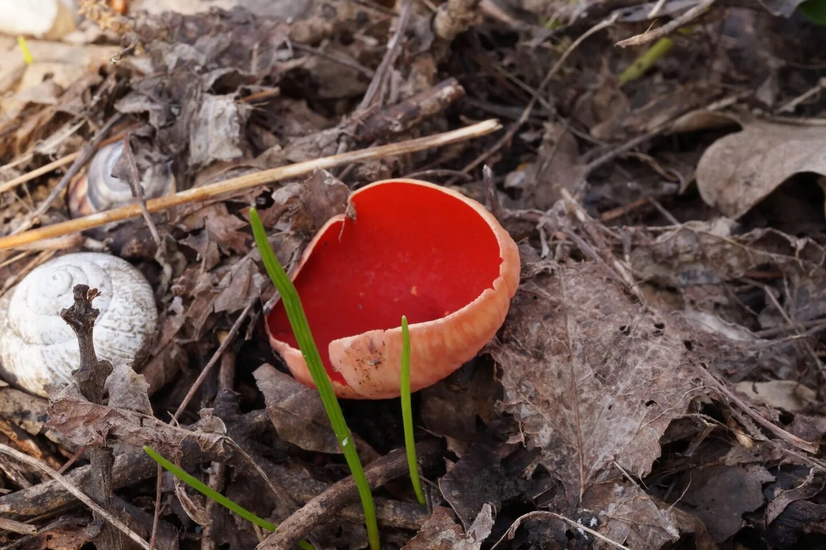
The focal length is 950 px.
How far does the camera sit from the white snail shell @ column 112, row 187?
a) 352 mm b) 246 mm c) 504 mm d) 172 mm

d) 172 mm

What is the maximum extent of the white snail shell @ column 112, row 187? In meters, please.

0.019 m

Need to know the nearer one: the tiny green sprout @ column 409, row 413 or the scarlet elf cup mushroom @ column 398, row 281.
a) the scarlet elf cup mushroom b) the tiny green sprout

b) the tiny green sprout

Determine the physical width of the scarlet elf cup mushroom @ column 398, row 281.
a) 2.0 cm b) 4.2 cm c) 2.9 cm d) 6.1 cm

b) 4.2 cm

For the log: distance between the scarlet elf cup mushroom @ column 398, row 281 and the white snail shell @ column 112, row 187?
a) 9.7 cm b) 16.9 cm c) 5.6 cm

c) 5.6 cm

